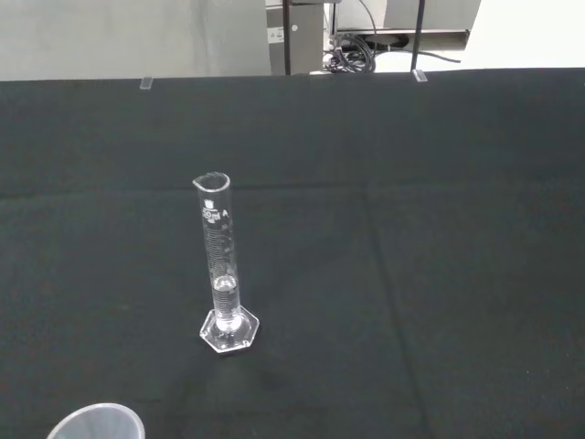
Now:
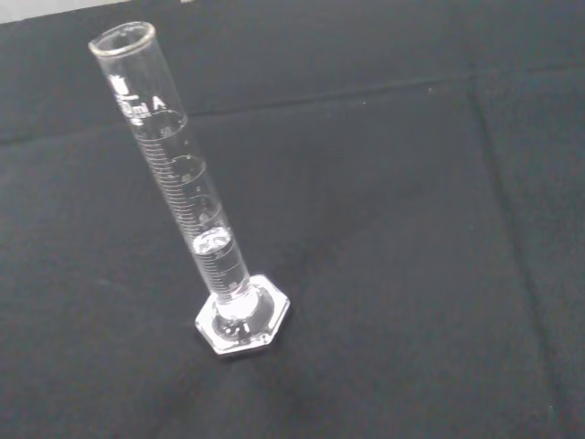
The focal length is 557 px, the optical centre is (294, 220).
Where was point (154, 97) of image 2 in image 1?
[224, 210]
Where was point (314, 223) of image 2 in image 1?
[269, 273]
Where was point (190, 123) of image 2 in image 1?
[171, 194]
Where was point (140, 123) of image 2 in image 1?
[213, 222]
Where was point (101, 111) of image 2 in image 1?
[96, 177]
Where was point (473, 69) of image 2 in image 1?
[364, 177]
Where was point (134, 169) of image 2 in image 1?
[134, 226]
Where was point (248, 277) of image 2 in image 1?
[239, 306]
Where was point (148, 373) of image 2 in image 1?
[172, 364]
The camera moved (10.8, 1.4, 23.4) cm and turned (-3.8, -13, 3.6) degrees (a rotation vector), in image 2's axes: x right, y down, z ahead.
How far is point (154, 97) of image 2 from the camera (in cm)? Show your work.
Same point in image 1: (224, 210)
Lens distortion: small
Without the rotation = (224, 210) rotated by (3.8, 13, -3.6) degrees = (349, 173)
Disparity in x = 349 - 154 = 195 px
Pixels from centre = 349 - 294 = 55 px
Depth = (focal length · move right - pixels from centre · move ahead) / disparity = (557 · 10.8 - 55 · 23.4) / 195 = (6015.6 - 1287) / 195 = 4728.6 / 195 = 24.2 cm
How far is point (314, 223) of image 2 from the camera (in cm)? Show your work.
Same point in image 1: (269, 273)
Lens distortion: small
Without the rotation = (269, 273) rotated by (3.8, 13, -3.6) degrees = (399, 234)
Disparity in x = 399 - 314 = 85 px
Pixels from centre = 399 - 294 = 105 px
Depth = (focal length · move right - pixels from centre · move ahead) / disparity = (557 · 10.8 - 105 · 23.4) / 85 = (6015.6 - 2457) / 85 = 3558.6 / 85 = 41.9 cm
